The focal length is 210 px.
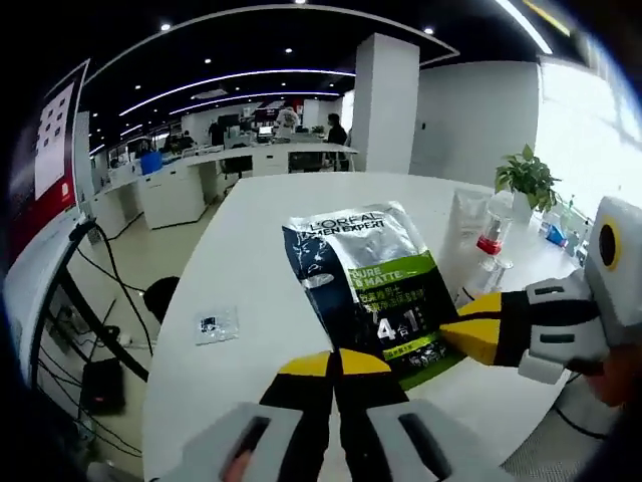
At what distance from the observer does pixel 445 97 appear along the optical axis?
2.17m

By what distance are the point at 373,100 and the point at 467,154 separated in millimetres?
1404

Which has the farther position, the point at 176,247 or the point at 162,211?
the point at 162,211

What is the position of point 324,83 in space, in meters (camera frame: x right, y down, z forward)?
(-0.171, -4.686, 4.458)

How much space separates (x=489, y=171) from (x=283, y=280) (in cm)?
274.8

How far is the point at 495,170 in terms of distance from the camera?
1815mm

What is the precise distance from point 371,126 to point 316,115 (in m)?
3.78

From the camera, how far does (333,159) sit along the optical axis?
2.97m

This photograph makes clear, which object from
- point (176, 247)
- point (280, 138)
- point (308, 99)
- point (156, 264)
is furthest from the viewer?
point (308, 99)

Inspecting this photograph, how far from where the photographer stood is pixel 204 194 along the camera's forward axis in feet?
7.86

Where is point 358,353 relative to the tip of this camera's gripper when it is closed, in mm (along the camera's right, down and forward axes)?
(16, -1, -28)

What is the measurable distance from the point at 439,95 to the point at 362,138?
156.0cm

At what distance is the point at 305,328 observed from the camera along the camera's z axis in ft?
0.85

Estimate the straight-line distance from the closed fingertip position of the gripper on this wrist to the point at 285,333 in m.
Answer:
0.15

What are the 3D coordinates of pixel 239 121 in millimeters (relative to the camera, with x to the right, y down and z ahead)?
(-2033, -2953, 3714)

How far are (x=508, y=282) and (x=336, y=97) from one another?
6.41 m

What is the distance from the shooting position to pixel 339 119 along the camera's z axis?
3089mm

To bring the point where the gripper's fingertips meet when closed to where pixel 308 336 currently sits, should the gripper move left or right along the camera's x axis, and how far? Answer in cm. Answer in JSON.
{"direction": "left", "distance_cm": 2.5}

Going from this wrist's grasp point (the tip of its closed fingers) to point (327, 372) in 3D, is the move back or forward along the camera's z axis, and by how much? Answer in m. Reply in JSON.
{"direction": "back", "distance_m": 0.045}

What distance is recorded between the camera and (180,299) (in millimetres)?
279

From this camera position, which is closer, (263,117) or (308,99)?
(263,117)

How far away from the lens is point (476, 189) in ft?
3.58

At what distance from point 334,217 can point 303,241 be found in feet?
0.13

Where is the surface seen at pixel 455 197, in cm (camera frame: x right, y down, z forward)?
(11.6, -5.2, 16.6)

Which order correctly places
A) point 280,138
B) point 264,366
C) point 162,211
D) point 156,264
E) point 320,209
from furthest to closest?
1. point 280,138
2. point 162,211
3. point 156,264
4. point 320,209
5. point 264,366

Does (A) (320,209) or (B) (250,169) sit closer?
(A) (320,209)

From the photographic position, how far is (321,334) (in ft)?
0.83
